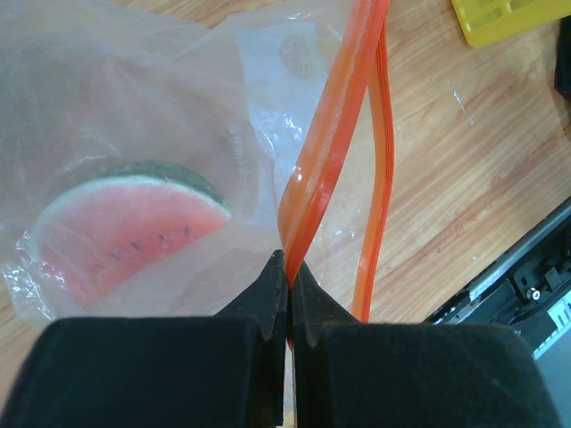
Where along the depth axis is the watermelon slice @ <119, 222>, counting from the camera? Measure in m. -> 0.253 meters
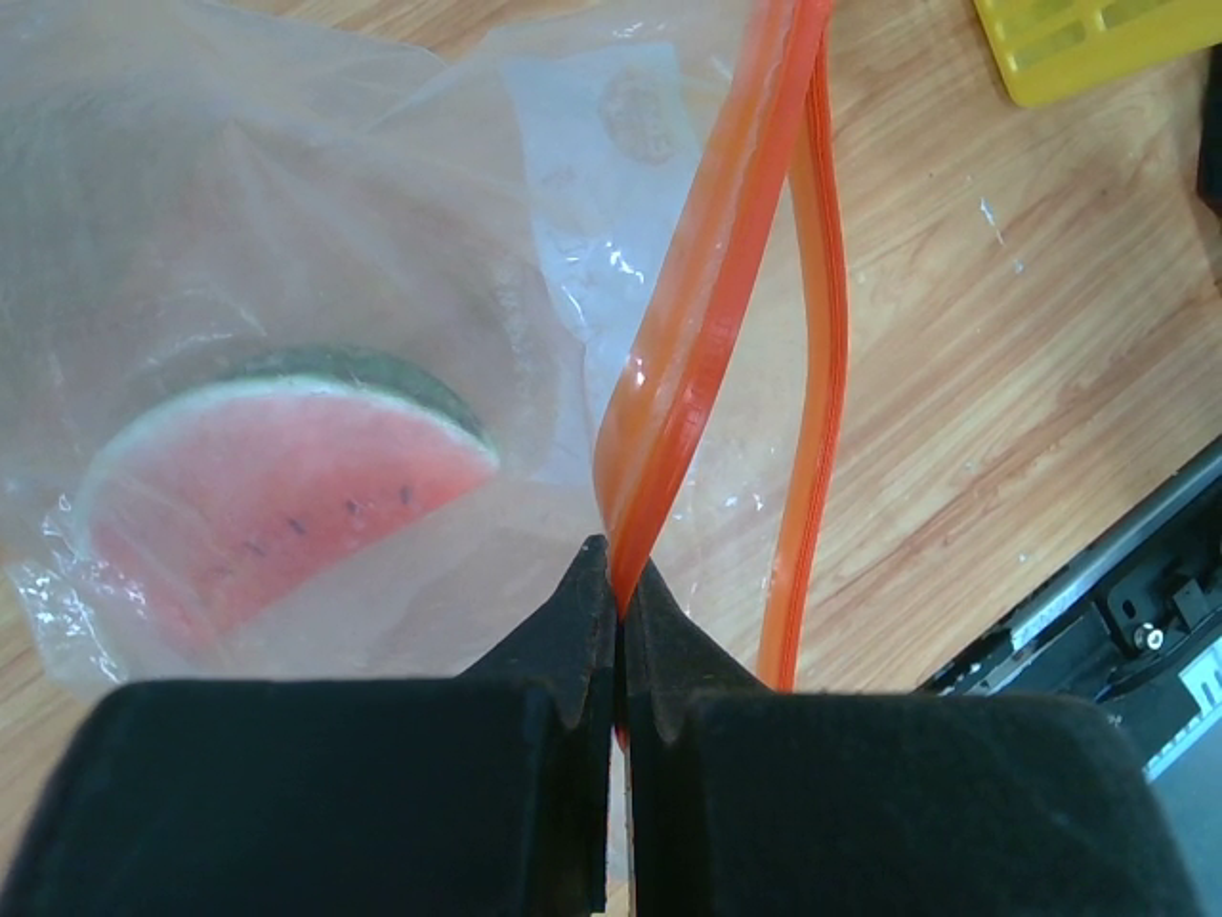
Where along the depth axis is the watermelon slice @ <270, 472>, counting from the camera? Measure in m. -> 0.249 meters
